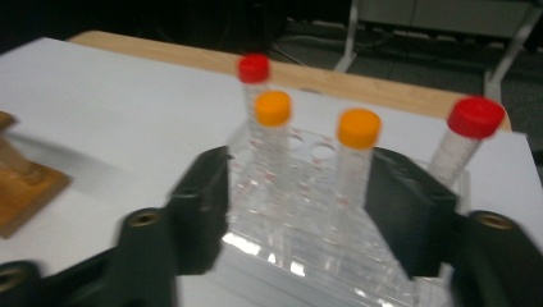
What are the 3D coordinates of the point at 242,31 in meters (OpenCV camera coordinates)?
(-0.159, -0.685, 1.560)

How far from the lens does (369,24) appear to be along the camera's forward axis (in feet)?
6.166

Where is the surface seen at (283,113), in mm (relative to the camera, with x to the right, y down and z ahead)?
(7, -21, 146)

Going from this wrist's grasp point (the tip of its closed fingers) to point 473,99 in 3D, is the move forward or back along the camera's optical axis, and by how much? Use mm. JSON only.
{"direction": "forward", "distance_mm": 20}

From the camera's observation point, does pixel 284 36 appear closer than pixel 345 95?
No

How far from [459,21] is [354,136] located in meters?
1.600

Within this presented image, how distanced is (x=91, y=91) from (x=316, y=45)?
166.1cm

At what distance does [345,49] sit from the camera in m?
1.772

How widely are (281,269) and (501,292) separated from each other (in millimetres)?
176

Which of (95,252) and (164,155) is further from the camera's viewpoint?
(164,155)

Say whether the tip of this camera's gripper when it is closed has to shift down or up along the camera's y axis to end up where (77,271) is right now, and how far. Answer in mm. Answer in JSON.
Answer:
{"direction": "down", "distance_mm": 18}

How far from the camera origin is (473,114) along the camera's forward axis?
0.413 feet

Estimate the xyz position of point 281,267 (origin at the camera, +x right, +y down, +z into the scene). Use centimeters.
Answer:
(0.7, 8.5, 20.5)

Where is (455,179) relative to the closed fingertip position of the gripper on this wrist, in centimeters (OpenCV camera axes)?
(9.4, 0.8, 4.2)

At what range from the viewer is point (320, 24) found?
2.079 m

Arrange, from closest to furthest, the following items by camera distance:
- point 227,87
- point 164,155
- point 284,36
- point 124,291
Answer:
point 124,291 → point 164,155 → point 227,87 → point 284,36

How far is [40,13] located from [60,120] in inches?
41.93

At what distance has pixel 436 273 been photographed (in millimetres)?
72

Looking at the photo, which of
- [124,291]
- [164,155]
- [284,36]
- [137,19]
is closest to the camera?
[124,291]

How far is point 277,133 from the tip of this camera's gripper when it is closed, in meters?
0.047

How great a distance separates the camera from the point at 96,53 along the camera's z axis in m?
0.492

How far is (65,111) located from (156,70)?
13.7cm

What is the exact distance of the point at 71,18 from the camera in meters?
1.185

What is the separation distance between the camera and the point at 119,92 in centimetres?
39.6

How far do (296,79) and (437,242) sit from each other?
388 millimetres

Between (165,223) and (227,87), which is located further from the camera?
(227,87)

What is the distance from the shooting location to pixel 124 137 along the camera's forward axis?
32.5 cm
